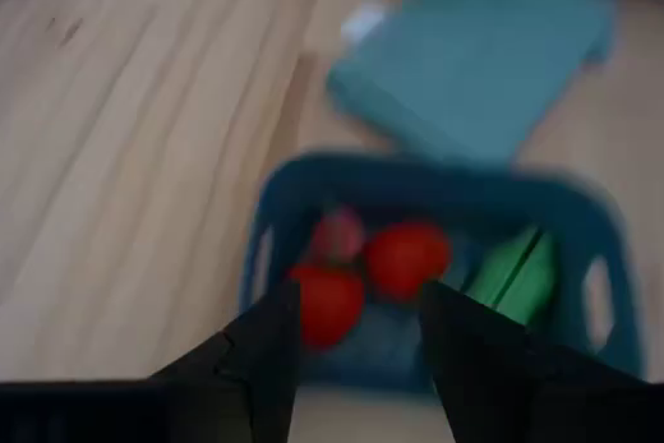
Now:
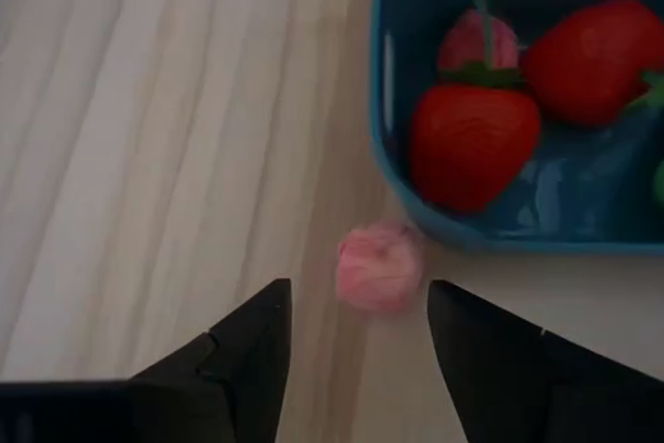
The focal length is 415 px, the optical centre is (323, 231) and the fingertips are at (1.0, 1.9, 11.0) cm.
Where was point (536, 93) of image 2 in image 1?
[370, 273]
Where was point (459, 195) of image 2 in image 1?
[311, 339]
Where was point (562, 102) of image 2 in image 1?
[381, 285]
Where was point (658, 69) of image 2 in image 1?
[439, 271]
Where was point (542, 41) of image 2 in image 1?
[374, 241]
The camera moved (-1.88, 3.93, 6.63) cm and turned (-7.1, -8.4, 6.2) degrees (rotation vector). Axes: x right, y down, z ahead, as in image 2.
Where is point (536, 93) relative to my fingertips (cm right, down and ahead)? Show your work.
Same point in image 1: (370, 273)
Lens distortion: small
With the camera's turn undone = (370, 273) rotated by (7.1, 8.4, -6.2) degrees = (434, 213)
Parallax in y = 213 − 93 = 120 px
Pixels from centre = 213 − 231 = -18 px
Depth = (focal length × move down − pixels from centre × move ahead) ÷ parallax = (415 × 3.93 − (-18) × 6.63) ÷ 120 = (1630.95 − (-119.34)) ÷ 120 = 1750.29 ÷ 120 = 14.6 cm
Right of the camera = (x − centre x) × depth ÷ focal length = (536 − 323) × 14.6 ÷ 415 = 7.5 cm
Down from the camera = (y − centre y) × depth ÷ focal length = (93 − 231) × 14.6 ÷ 415 = -4.9 cm
Offset = (right, down, depth) − fingertips = (7.5, -4.9, 14.6) − (1.0, 1.9, 11.0) = (6.5, -6.8, 3.6) cm
Between the fingers? no
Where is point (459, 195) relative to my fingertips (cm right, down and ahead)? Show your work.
Same point in image 1: (311, 339)
Lens distortion: small
With the camera's turn undone = (311, 339) rotated by (7.1, 8.4, -6.2) degrees = (380, 284)
Parallax in y = 284 − 195 = 89 px
Pixels from centre = 284 − 231 = 53 px
Depth = (focal length × move down − pixels from centre × move ahead) ÷ parallax = (415 × 3.93 − 53 × 6.63) ÷ 89 = (1630.95 − 351.39) ÷ 89 = 1279.56 ÷ 89 = 14.4 cm
Right of the camera = (x − centre x) × depth ÷ focal length = (459 − 323) × 14.4 ÷ 415 = 4.7 cm
Down from the camera = (y − centre y) × depth ÷ focal length = (195 − 231) × 14.4 ÷ 415 = -1.2 cm
Offset = (right, down, depth) − fingertips = (4.7, -1.2, 14.4) − (1.0, 1.9, 11.0) = (3.7, -3.1, 3.4) cm
Between the fingers? no
